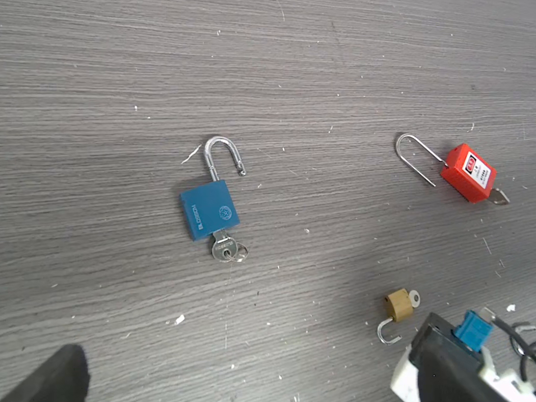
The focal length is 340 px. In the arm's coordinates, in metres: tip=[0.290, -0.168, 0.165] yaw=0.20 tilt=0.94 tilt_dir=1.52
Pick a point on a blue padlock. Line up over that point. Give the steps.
Blue padlock: pixel (207, 203)
Where the gripper would land: (170, 354)
Error right in the picture ≈ 0.017 m
Error up in the picture ≈ 0.094 m
Picture right, in the arm's axes = (cos(yaw), sin(yaw)) = (cos(0.20), sin(0.20)) = (0.980, 0.199)
Picture up, in the arm's axes = (-sin(yaw), cos(yaw)) = (-0.199, 0.980)
Move = error right × picture right + error up × picture up = 0.017 × (0.980, 0.199) + 0.094 × (-0.199, 0.980) = (-0.002, 0.096) m
New position = tip + move = (0.290, -0.168) + (-0.002, 0.096) = (0.288, -0.072) m
Distance to move = √((-0.002)² + 0.096²) = 0.096 m
Lined up to begin with (within 0.02 m)? 0.096 ≥ 0.02, so no
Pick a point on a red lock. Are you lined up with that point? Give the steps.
Red lock: pixel (468, 173)
Where the gripper would land: (170, 354)
Error right in the picture ≈ 0.285 m
Error up in the picture ≈ 0.150 m
Picture right, in the arm's axes = (cos(yaw), sin(yaw)) = (cos(0.20), sin(0.20)) = (0.980, 0.199)
Picture up, in the arm's axes = (-sin(yaw), cos(yaw)) = (-0.199, 0.980)
Move = error right × picture right + error up × picture up = 0.285 × (0.980, 0.199) + 0.150 × (-0.199, 0.980) = (0.249, 0.204) m
New position = tip + move = (0.290, -0.168) + (0.249, 0.204) = (0.539, 0.036) m
Distance to move = √(0.249² + 0.204²) = 0.322 m
Lined up (within 0.02 m)? 0.322 ≥ 0.02, so no
